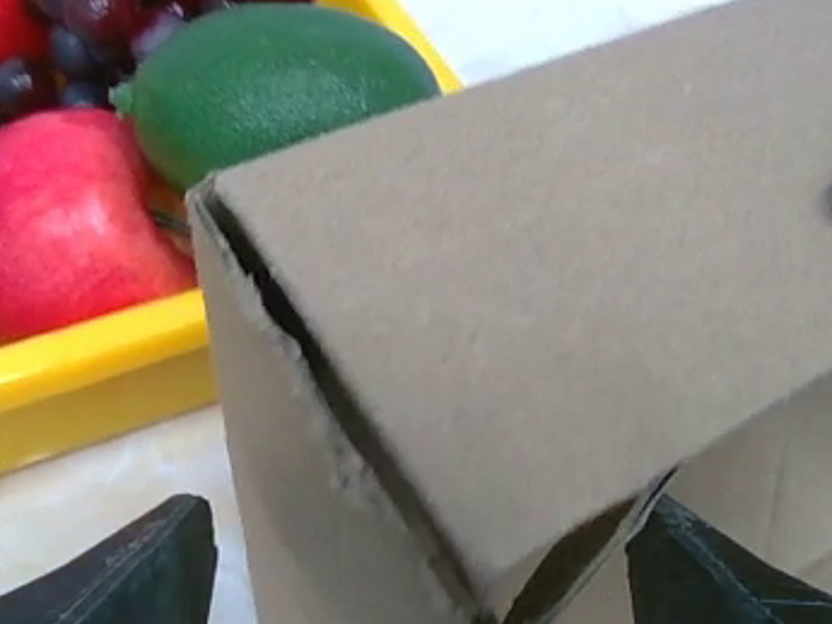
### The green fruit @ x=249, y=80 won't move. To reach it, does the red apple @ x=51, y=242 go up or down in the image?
up

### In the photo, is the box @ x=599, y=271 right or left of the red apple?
right

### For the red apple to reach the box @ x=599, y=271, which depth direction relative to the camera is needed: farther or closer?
closer

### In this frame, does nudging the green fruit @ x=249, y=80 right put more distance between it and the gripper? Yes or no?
no

